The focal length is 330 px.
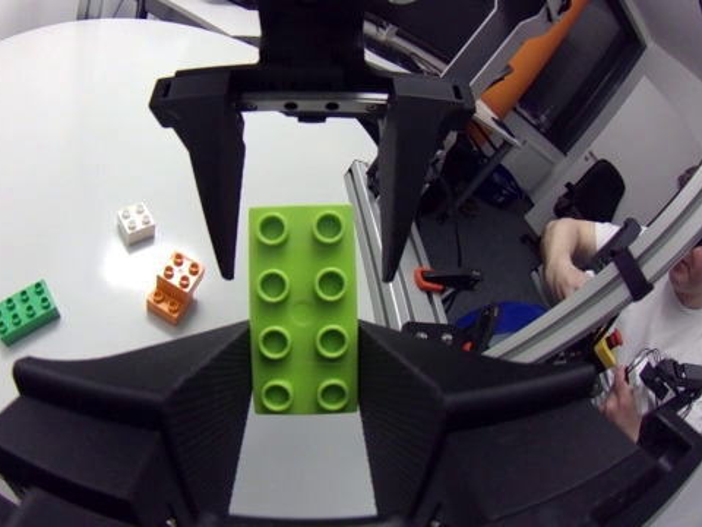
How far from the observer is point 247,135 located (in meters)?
0.465

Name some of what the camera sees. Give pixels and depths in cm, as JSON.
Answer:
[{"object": "dark green brick", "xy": [24, 311], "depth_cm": 16.6}, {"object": "long lime brick", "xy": [303, 311], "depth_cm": 9.6}, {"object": "small white brick", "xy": [136, 221], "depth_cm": 27.1}]

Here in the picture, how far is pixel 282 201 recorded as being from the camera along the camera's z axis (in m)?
0.419

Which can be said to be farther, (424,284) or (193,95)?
(424,284)

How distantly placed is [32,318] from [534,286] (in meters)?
2.666

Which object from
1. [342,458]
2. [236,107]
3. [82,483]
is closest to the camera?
[82,483]

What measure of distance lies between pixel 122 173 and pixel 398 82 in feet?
1.117

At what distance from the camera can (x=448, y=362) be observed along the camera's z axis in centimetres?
5.9

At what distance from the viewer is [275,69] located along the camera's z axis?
0.409 feet

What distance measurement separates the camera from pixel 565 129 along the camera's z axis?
283.2 centimetres

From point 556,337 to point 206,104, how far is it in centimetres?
26.1

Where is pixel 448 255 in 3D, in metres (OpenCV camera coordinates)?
(0.555, -0.039, 1.837)

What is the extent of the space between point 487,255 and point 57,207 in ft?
7.311

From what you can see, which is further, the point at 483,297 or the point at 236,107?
the point at 483,297

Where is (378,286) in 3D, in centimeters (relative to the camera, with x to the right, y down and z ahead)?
(3.2, 2.7, 39.2)

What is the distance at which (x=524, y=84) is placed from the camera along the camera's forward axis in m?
1.766

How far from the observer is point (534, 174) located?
3057 mm

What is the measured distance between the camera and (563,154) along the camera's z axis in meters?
2.902
